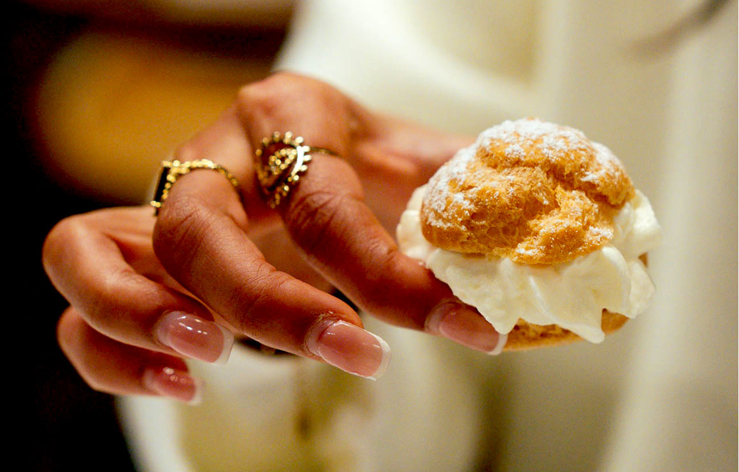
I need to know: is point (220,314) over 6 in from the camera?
yes
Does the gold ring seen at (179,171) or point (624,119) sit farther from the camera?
point (624,119)
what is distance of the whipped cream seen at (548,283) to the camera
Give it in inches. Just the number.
7.4
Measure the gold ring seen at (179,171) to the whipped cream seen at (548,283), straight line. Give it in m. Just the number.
0.087
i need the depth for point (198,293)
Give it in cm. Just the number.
19.2
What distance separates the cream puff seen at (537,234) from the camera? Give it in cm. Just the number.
18.9
